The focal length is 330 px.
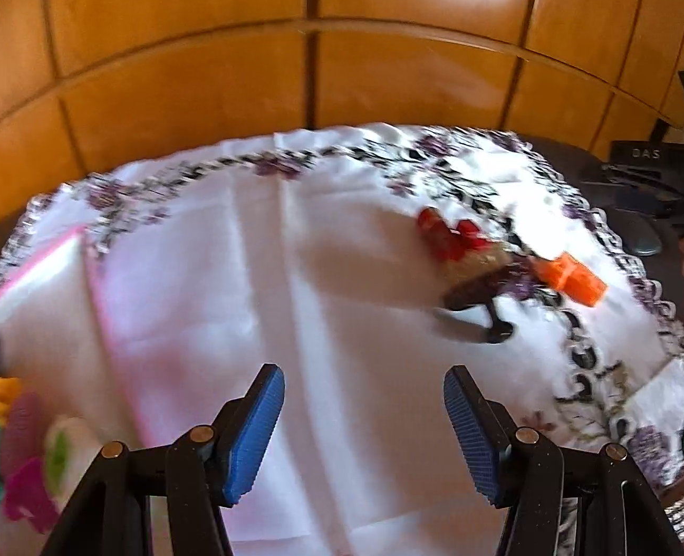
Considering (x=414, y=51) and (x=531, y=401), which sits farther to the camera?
(x=414, y=51)

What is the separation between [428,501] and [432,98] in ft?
1.84

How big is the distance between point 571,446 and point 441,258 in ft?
0.59

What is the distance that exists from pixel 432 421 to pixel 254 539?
0.13m

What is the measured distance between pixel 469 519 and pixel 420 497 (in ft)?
0.11

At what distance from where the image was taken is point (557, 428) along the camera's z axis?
167 mm

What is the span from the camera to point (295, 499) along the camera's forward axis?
14.2 cm

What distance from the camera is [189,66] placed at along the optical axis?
342mm

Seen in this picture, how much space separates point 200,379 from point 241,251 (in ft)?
0.38

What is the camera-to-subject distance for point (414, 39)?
0.40 metres

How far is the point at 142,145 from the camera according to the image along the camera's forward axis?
0.40 meters

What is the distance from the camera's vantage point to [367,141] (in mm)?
405

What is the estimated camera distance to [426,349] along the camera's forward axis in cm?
21.3

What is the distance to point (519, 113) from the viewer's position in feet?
1.76

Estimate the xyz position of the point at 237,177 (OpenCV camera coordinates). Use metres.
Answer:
(-0.118, -0.112, 0.337)

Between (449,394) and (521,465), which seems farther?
(449,394)

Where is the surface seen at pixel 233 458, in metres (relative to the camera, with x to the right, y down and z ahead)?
(-0.027, 0.044, 0.067)

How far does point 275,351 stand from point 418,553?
151 mm

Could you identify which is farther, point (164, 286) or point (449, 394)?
point (164, 286)

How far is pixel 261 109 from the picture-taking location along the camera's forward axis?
0.43 metres

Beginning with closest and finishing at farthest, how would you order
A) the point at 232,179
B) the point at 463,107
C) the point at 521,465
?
the point at 521,465, the point at 232,179, the point at 463,107

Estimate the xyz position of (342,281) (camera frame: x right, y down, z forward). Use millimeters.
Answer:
(0, 3, 250)

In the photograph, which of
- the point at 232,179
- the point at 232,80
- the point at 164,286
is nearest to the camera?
the point at 164,286
